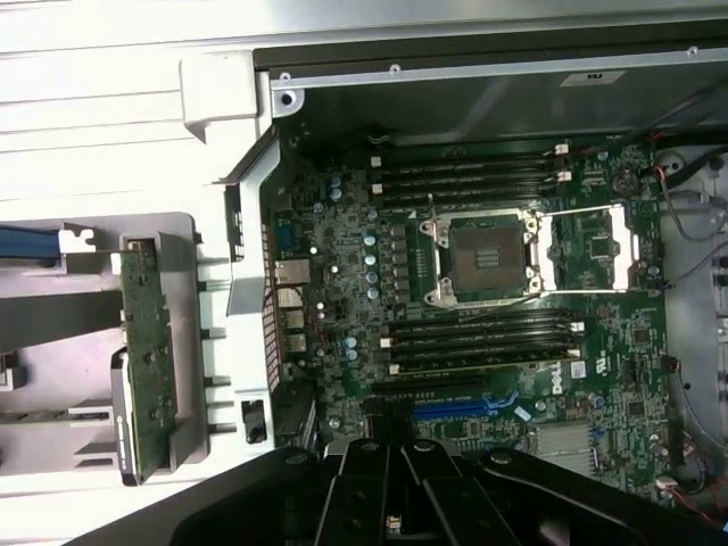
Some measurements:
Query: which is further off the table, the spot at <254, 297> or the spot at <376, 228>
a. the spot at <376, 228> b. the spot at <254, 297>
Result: b. the spot at <254, 297>
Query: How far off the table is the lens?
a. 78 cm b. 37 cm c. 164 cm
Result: b. 37 cm
